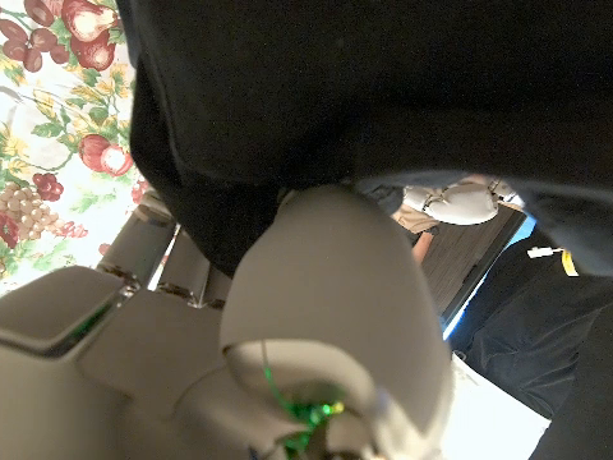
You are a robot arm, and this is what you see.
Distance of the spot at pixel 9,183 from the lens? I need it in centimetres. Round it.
38 cm.
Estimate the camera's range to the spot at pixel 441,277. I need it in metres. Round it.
1.52 m.
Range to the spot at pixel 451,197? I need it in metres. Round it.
0.36 m.
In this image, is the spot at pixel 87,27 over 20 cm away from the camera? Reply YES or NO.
YES.
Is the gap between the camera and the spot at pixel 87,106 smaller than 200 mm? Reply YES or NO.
NO.
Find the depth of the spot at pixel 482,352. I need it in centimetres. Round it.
107 cm.
